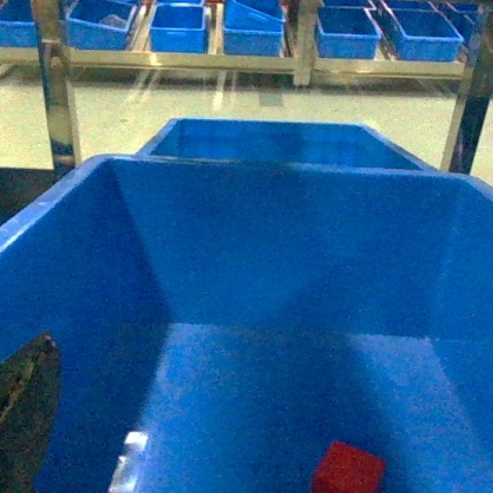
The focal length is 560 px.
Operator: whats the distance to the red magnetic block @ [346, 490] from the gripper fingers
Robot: Approximately 0.266 metres.
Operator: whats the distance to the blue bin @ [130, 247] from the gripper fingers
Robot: Approximately 0.449 metres.
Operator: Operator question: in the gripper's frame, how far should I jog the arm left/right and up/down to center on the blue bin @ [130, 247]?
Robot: Left 0.121 metres, down 0.211 metres.
